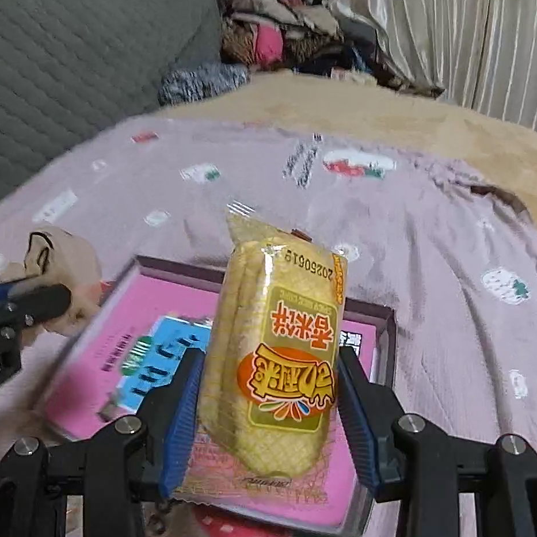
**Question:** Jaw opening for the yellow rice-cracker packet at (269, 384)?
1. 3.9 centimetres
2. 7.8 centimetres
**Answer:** 1

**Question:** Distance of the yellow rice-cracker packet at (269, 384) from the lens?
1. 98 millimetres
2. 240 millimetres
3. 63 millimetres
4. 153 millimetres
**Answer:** 1

